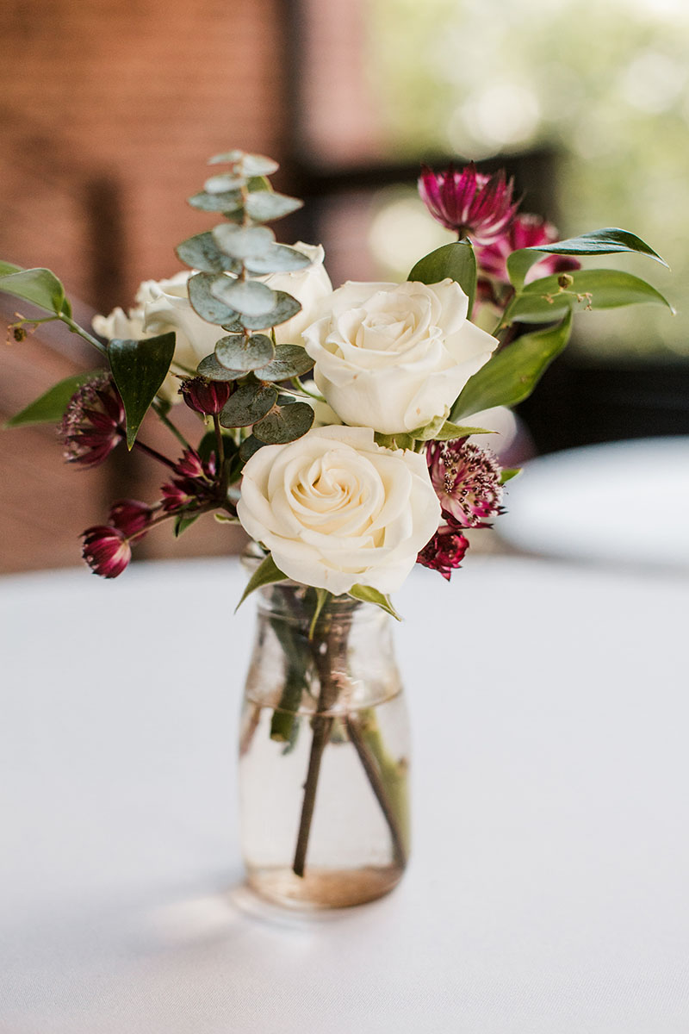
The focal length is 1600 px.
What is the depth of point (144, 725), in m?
0.723
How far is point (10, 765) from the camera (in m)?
0.683
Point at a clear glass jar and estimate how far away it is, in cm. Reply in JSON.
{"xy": [324, 753], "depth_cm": 55.9}
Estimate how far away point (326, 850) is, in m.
0.564
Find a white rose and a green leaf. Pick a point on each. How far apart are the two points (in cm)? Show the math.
White rose: pixel (339, 508), depth ≈ 48.1 cm
Green leaf: pixel (588, 291), depth ≈ 54.9 cm
Difference in the image plane ≈ 11.3 cm
Depth difference = 54.9 - 48.1 = 6.8 cm
Total distance = sqrt(difference in the image plane^2 + depth difference^2) = sqrt(11.3^2 + 6.8^2) = 13.2 cm
